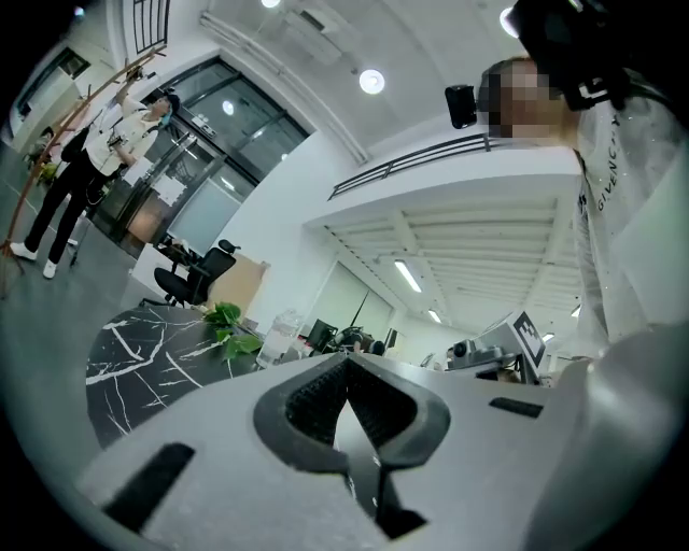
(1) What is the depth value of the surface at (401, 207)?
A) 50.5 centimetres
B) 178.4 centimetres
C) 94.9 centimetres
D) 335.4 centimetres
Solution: B
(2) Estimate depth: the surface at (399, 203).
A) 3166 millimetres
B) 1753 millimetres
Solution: B
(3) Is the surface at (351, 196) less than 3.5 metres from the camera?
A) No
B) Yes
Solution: B
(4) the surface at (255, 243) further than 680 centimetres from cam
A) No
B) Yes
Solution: A
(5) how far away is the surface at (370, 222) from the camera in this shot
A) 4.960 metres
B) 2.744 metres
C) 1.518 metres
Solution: B
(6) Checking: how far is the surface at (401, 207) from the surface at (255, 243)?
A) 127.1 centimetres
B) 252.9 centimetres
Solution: B
